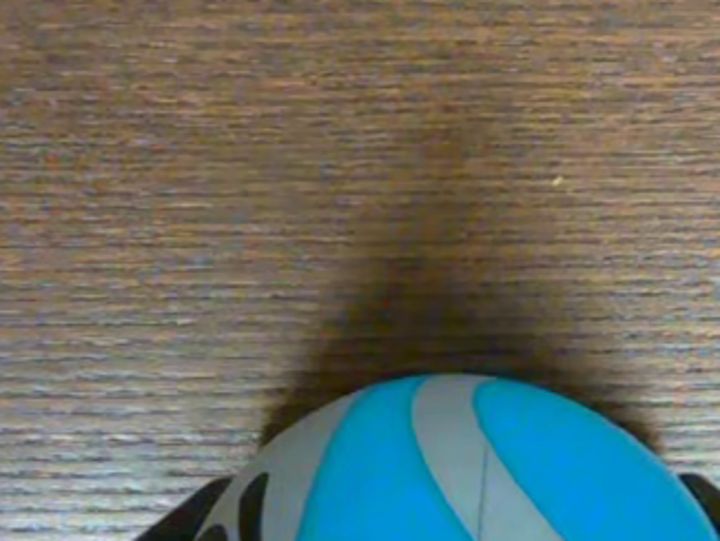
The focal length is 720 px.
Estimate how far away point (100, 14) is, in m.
0.098
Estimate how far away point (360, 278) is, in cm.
10.1
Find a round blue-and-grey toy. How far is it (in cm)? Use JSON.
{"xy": [453, 524], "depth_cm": 6.6}
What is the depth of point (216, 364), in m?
0.103
